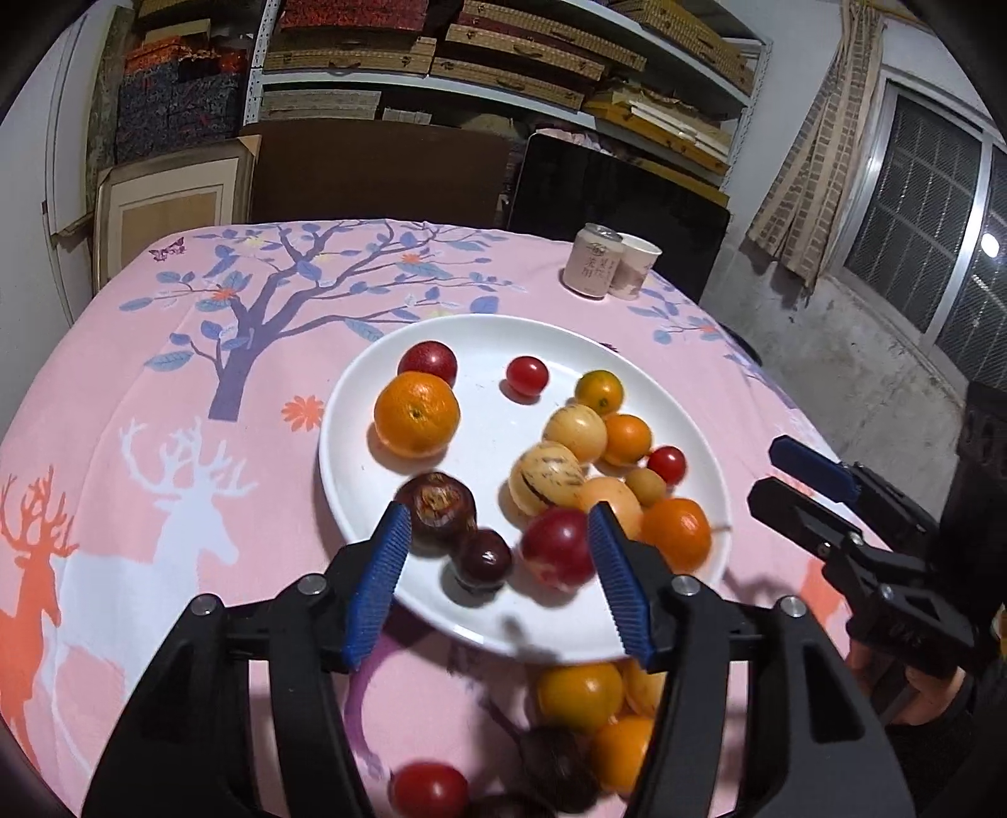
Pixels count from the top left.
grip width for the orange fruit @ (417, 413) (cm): 5
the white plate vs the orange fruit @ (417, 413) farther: orange fruit
